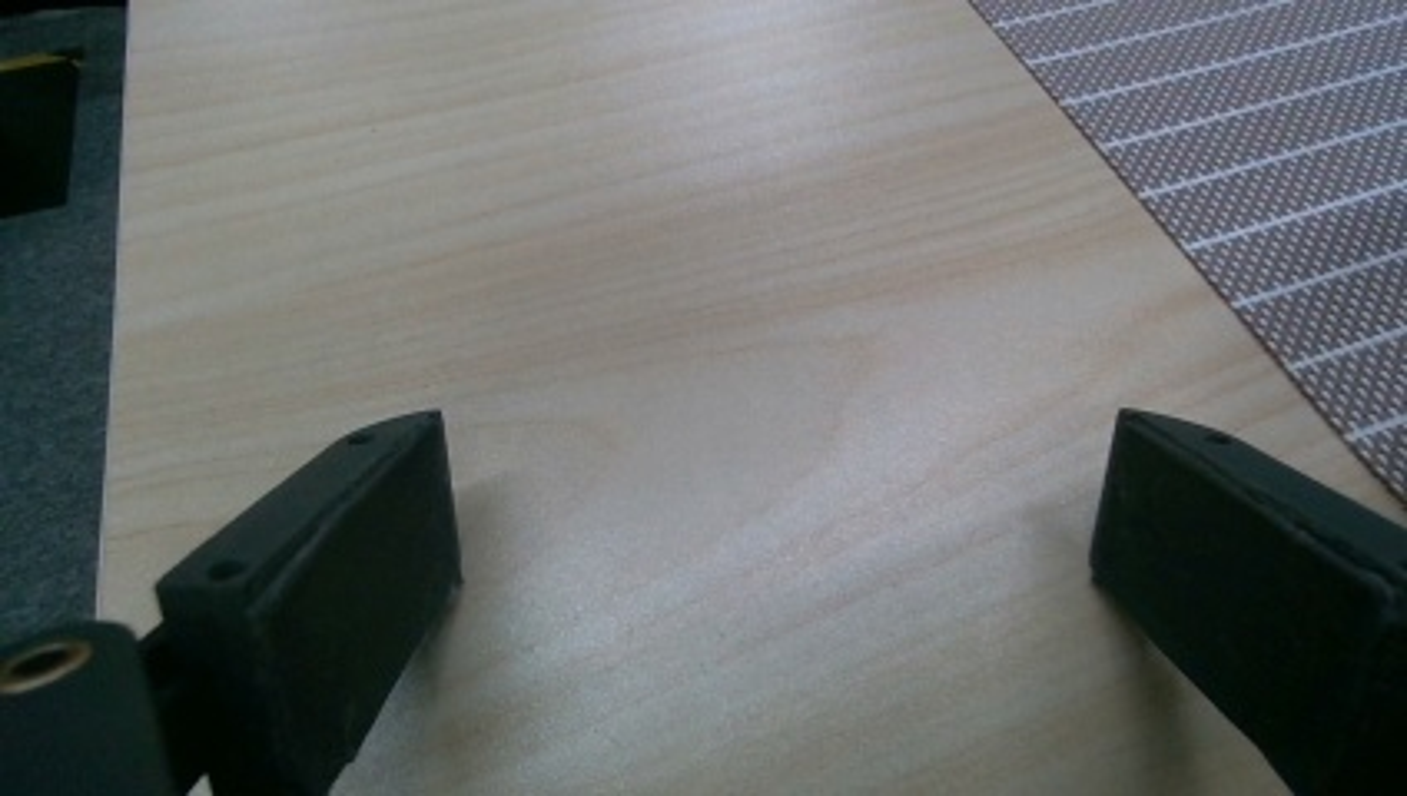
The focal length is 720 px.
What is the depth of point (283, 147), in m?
0.136
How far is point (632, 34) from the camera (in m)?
0.151
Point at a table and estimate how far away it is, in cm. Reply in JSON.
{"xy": [665, 250], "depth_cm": 12.4}
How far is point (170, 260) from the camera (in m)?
0.123
